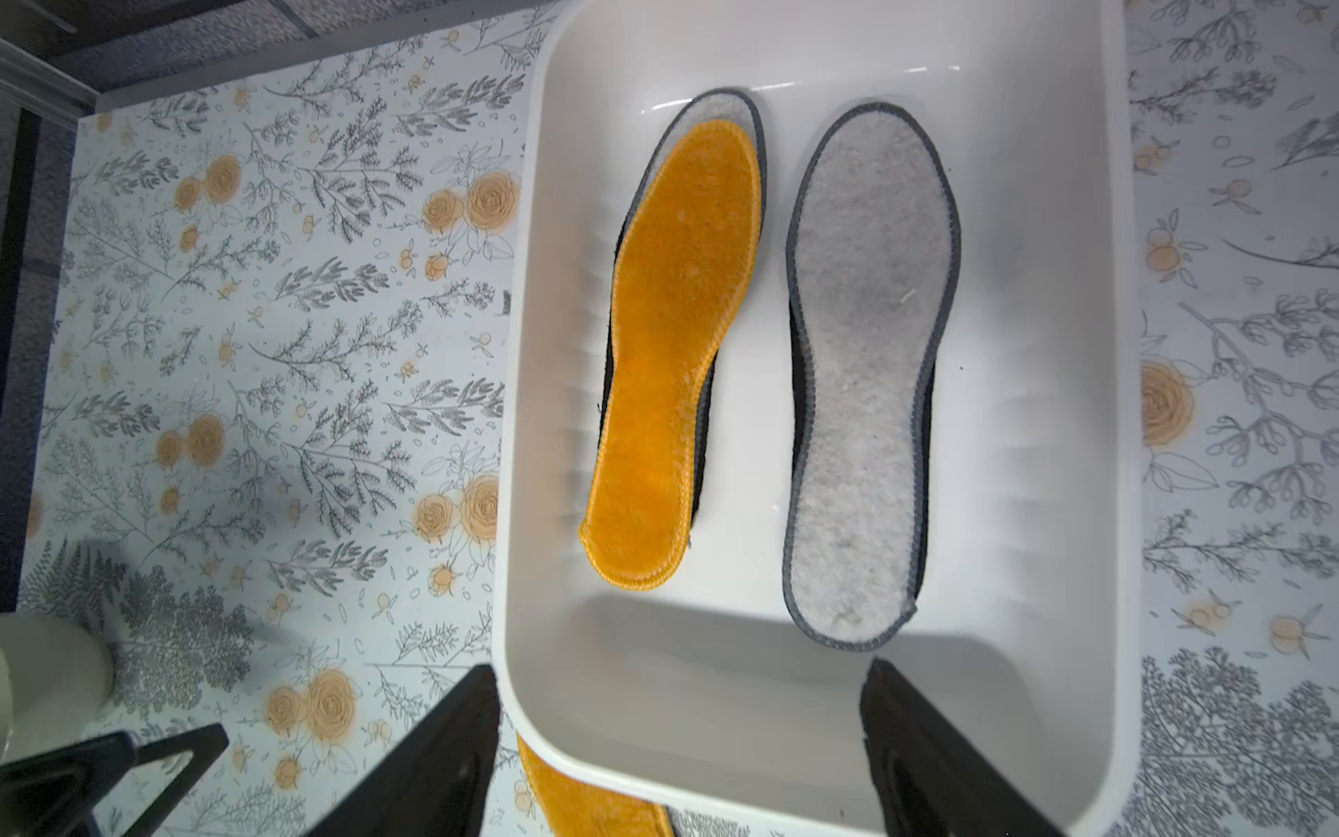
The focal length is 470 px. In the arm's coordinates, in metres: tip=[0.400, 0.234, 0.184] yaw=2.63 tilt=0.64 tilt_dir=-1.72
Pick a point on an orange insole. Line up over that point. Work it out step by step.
Orange insole: pixel (674, 349)
Spot straight below the gripper: (755, 565)
Error right in the picture ~ -0.036 m
Error up in the picture ~ 0.103 m
Picture right, in the arm's axes = (cos(yaw), sin(yaw)) = (cos(2.63), sin(2.63)) = (-0.872, 0.490)
Picture up, in the arm's axes = (-sin(yaw), cos(yaw)) = (-0.490, -0.872)
Move = error right * picture right + error up * picture up = -0.036 * (-0.872, 0.490) + 0.103 * (-0.490, -0.872) = (-0.019, -0.107) m
New position = tip + move = (0.400, 0.234) + (-0.019, -0.107) = (0.381, 0.127) m
Length of the move = sqrt((-0.019)**2 + (-0.107)**2) = 0.109 m
Lined up already (within 0.02 m)? 0.109 >= 0.02, so no
